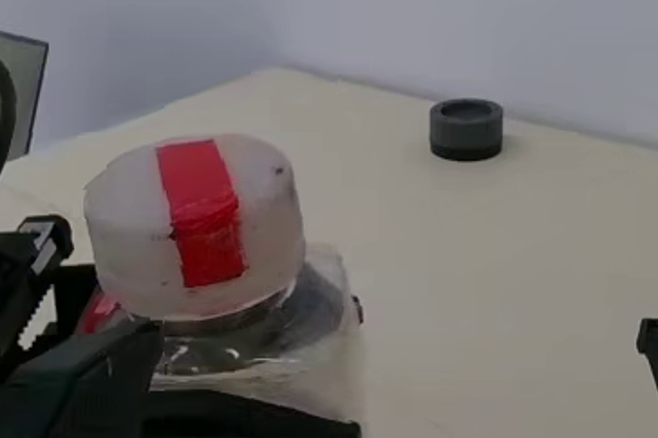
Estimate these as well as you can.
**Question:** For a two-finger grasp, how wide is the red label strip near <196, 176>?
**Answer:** 1.2cm.

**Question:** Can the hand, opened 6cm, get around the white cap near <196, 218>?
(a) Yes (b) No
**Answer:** (a) Yes

